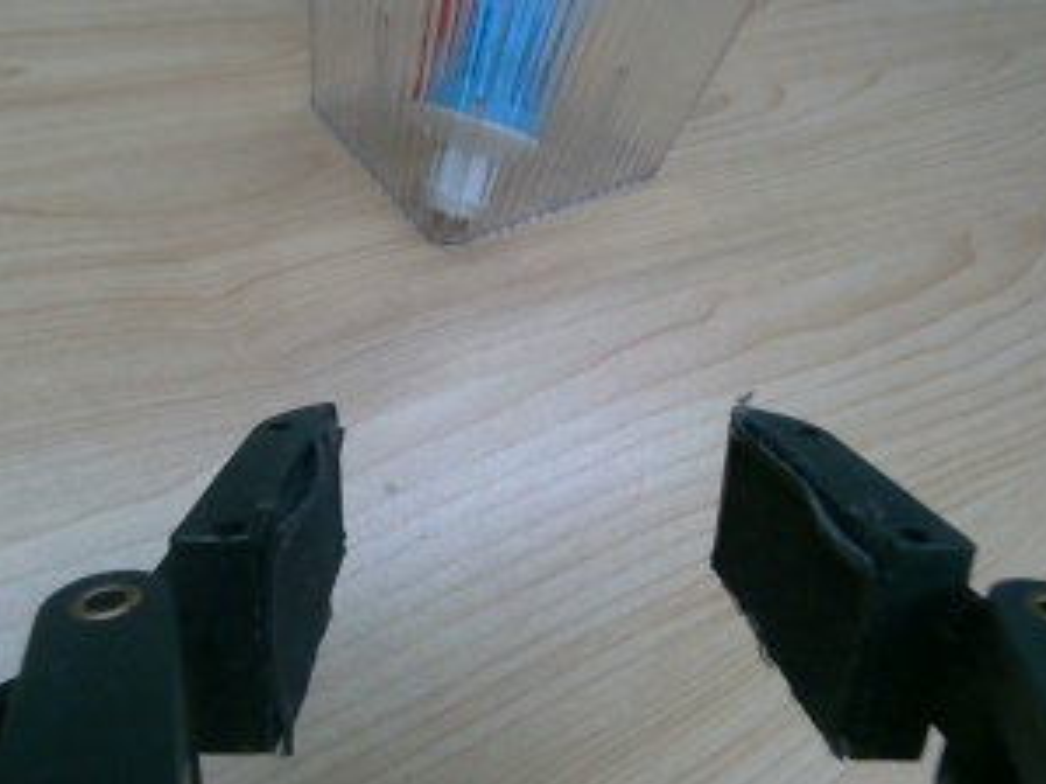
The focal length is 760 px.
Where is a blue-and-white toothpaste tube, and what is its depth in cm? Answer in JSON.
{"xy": [498, 47], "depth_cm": 17.6}
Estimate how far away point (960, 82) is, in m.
0.363
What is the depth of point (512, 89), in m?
0.186
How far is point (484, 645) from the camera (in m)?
0.163
